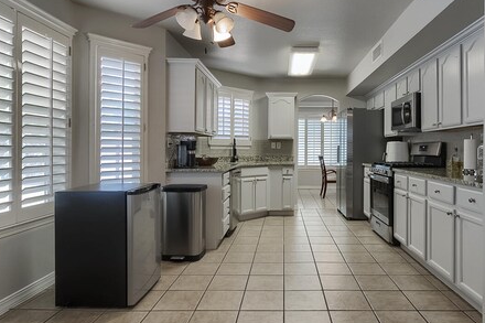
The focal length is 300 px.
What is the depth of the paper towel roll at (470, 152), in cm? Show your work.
Endpoints: (470, 138), (469, 169)
Physical size ≈ 24.6 cm
Apparent size = √((470 − 469)² + (169 − 138)²) = 31 px
Depth = focal length × physical size / apparent size = 300 × 24.6 / 31 = 238.1 cm
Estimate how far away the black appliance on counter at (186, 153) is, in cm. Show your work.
Endpoints: (186, 139), (186, 168)
Physical size ≈ 36.6 cm
Apparent size = 168 − 139 = 29 px
Depth = focal length × physical size / apparent size = 300 × 36.6 / 29 = 378.6 cm
